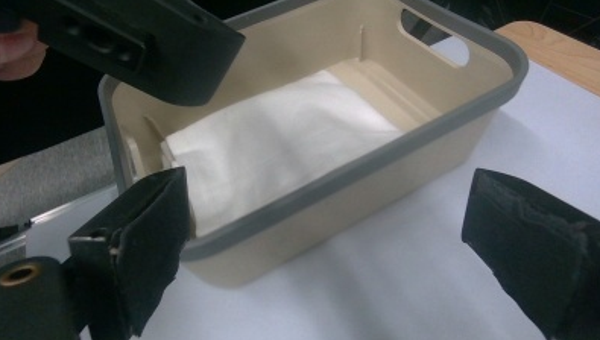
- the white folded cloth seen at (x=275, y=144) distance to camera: 26 centimeters.
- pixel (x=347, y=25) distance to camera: 34 centimeters.
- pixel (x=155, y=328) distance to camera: 22 centimeters.
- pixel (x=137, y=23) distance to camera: 7 centimeters.
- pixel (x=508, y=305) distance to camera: 21 centimeters.
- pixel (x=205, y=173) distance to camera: 26 centimeters.
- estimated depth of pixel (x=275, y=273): 23 centimeters.
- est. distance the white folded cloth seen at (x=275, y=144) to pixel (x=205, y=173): 6 centimeters.
